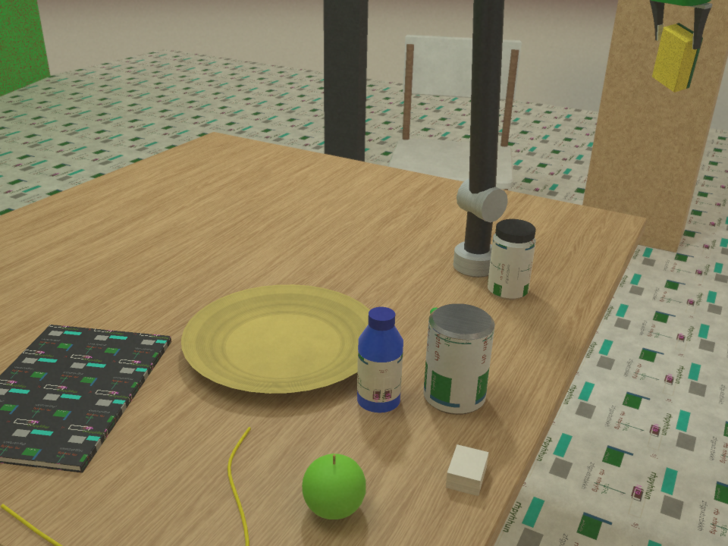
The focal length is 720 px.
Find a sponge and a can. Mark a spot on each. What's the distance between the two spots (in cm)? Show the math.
Sponge: at (676, 58), depth ≈ 121.5 cm
Can: at (458, 358), depth ≈ 79.6 cm
Offset across the image ≈ 61.8 cm
Depth offset = 121.5 - 79.6 = 41.9 cm
Total distance = √(offset across the image² + depth offset²) = √(61.8² + 41.9²) = 74.7 cm
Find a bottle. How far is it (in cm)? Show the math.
Pixel: (380, 362)
Edge pixels: (378, 412), (381, 307)
Size in pixels = √((381 - 378)² + (412 - 307)²) = 105 px
Physical size ≈ 12.4 cm
Distance from the camera = focal length × physical size / size in pixels = 720 × 12.4 / 105 = 85.0 cm
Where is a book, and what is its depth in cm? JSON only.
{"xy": [71, 393], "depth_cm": 84.1}
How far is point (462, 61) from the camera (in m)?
2.664
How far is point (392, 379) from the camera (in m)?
0.820
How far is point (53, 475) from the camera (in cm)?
73.8
